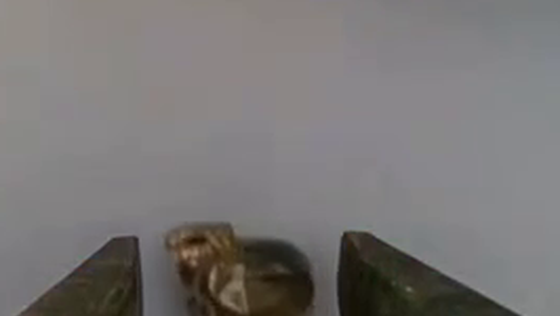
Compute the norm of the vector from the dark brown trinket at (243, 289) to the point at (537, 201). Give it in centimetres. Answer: Just about 5.7 centimetres.
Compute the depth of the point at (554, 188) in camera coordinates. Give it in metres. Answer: 0.132 metres from the camera.
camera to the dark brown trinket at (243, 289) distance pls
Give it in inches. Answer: Approximately 4.3 inches.
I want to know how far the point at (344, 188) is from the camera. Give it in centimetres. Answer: Somewhere near 12.6 centimetres.
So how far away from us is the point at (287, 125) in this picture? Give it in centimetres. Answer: It's about 12.5 centimetres away.
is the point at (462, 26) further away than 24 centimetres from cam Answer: no
